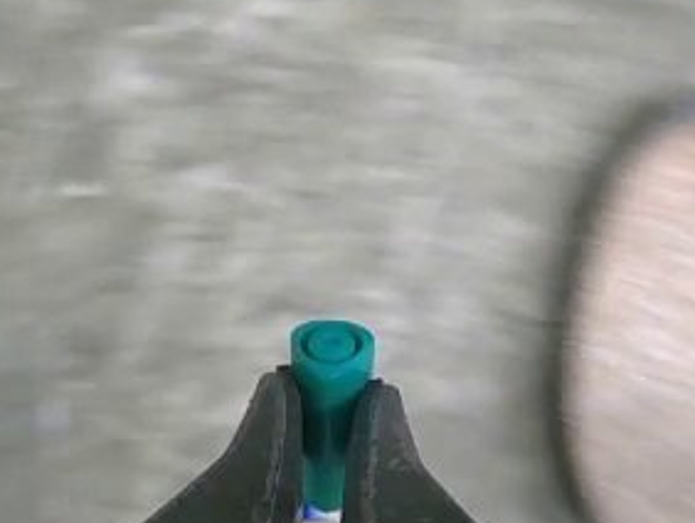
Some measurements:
The direct distance between the small teal cap @ 336,361 and pixel 496,230 works out to 31 cm.
Pixel 112,358 has a depth from the camera of 31 cm.
From the lens, the small teal cap @ 336,361 is about 14 cm away.
Judging by eye, pixel 651,16 is 51 cm from the camera.
